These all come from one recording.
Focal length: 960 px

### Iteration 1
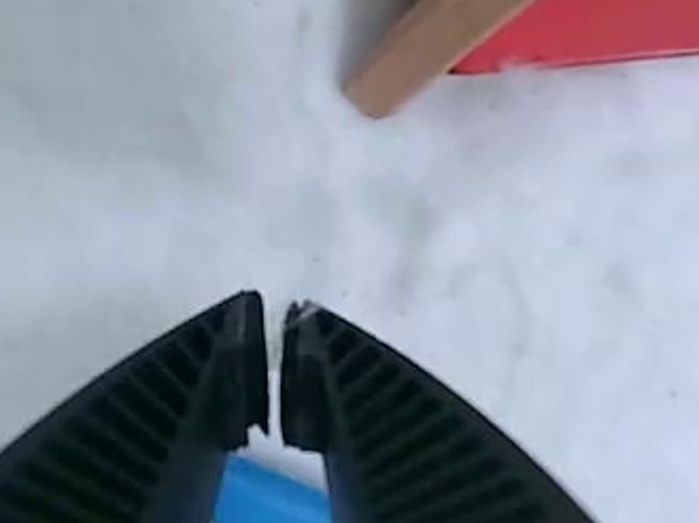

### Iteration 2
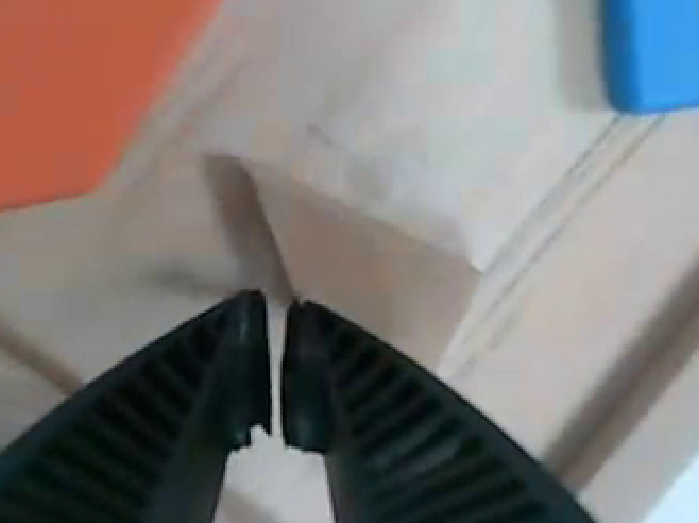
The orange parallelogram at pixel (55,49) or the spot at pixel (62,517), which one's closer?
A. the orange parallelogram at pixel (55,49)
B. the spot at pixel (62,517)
B. the spot at pixel (62,517)

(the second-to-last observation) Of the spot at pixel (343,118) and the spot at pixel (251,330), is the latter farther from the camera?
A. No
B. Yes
A. No

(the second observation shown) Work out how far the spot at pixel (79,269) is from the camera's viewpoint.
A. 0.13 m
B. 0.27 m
A. 0.13 m

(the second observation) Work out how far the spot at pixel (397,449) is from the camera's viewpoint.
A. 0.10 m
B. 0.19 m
A. 0.10 m

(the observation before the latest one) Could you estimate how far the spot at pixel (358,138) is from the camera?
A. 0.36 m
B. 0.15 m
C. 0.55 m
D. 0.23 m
B. 0.15 m

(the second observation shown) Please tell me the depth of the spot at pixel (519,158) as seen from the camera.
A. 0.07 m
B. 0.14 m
B. 0.14 m

